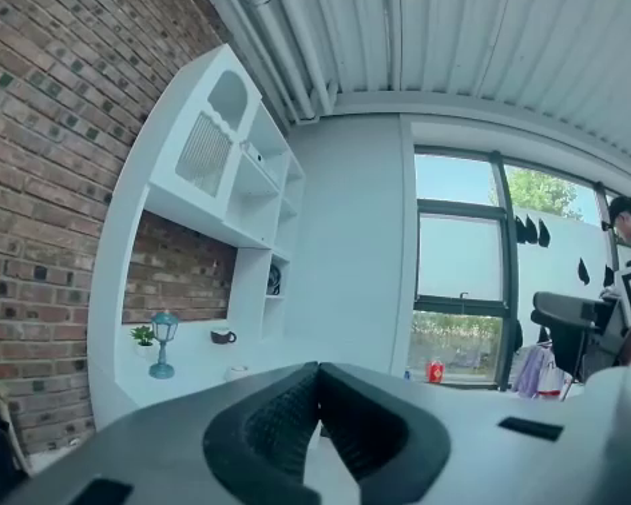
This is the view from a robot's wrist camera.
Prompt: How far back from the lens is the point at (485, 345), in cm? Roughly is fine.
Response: About 143 centimeters from the camera.

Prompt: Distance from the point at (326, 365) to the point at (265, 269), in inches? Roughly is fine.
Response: 41 inches

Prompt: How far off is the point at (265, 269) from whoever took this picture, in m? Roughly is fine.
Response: Roughly 1.10 meters from the viewpoint.

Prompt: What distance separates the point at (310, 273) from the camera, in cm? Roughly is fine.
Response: It's 148 centimeters away.

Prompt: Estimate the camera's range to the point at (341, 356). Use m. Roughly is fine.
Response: It's about 1.29 meters away.

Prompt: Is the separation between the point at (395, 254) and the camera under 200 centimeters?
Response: yes

